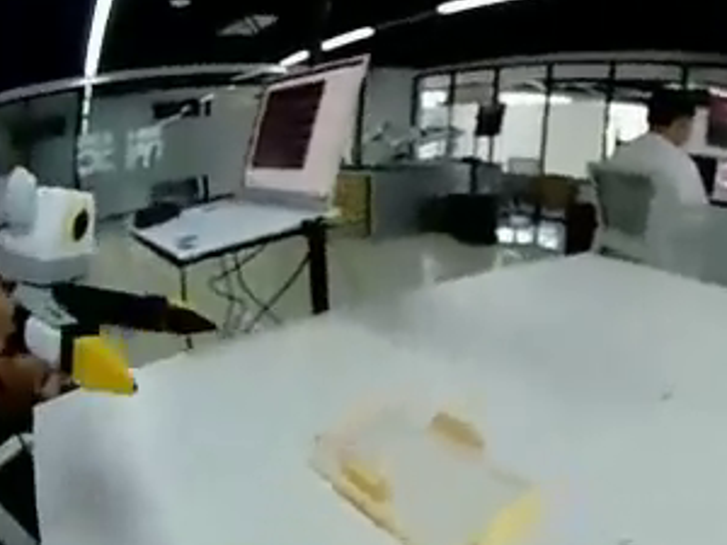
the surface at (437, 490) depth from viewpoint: 35.8 centimeters
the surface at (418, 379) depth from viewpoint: 55.3 centimeters
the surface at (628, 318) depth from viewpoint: 72.0 centimeters
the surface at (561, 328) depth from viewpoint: 68.6 centimeters
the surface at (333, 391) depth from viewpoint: 54.0 centimeters
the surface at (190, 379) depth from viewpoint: 59.9 centimeters
